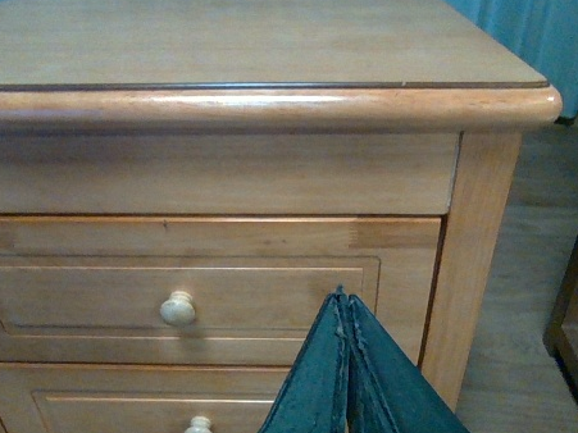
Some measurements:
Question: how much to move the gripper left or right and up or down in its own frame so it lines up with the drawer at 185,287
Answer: The gripper should go 8.4 cm to the left and 17.8 cm down.

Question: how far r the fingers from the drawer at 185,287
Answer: Around 28.9 cm to the drawer at 185,287.

